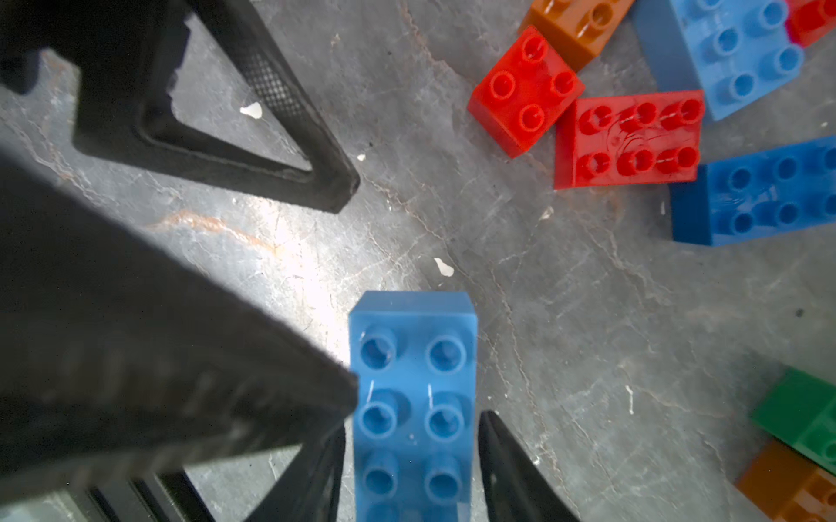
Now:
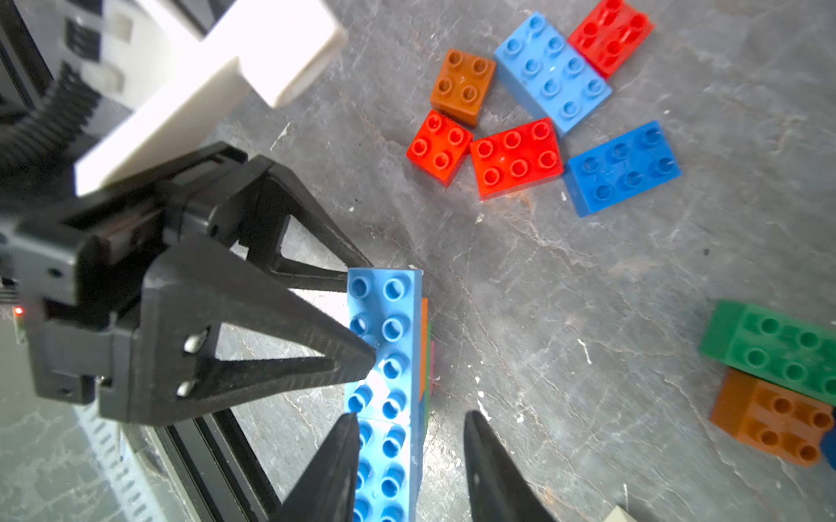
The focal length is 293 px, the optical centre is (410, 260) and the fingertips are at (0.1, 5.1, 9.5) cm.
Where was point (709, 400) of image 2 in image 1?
[741, 466]
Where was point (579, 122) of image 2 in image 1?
[737, 111]
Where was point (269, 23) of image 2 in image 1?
out of view
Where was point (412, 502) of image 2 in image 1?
out of view
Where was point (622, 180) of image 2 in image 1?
[770, 212]
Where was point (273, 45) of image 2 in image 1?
out of view
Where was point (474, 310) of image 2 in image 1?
[511, 333]
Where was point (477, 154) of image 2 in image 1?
[588, 121]
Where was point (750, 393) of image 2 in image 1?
[802, 478]
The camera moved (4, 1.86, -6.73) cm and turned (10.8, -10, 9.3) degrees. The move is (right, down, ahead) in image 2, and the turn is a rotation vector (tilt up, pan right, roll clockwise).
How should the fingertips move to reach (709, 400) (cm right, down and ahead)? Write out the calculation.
Match in image 1: (741, 466)
Lens distortion: small
With the camera's turn undone = (741, 466) rotated by (-10.8, 10, -9.3) degrees = (1035, 555)
Parallax in x = 1035 - 709 = 326 px
Pixels from centre = 1035 - 410 = 625 px
Depth = (focal length × move right - pixels from centre × move ahead) / parallax = (293 × 4 - 625 × (-6.73)) / 326 = (1172 - (-4206.25)) / 326 = 5378.25 / 326 = 16.5 cm
Right of the camera ≈ 16.9 cm
Down from the camera ≈ 7.4 cm
Offset = (right, down, depth) - fingertips = (16.9, 7.4, 16.5) - (0.1, 5.1, 9.5) = (16.8, 2.3, 7.0) cm
Between the fingers? no
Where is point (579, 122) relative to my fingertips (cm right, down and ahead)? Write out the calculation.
Match in image 1: (737, 111)
Lens distortion: small
With the camera's turn undone = (737, 111) rotated by (-10.8, 10, -9.3) degrees = (803, 90)
Parallax in x = 803 - 579 = 224 px
Pixels from centre = 803 - 410 = 393 px
Depth = (focal length × move right - pixels from centre × move ahead) / parallax = (293 × 4 - 393 × (-6.73)) / 224 = (1172 - (-2644.89)) / 224 = 3816.89 / 224 = 17.0 cm
Right of the camera ≈ 9.8 cm
Down from the camera ≈ -7.5 cm
Offset = (right, down, depth) - fingertips = (9.8, -7.5, 17.0) - (0.1, 5.1, 9.5) = (9.7, -12.6, 7.5) cm
Between the fingers? no
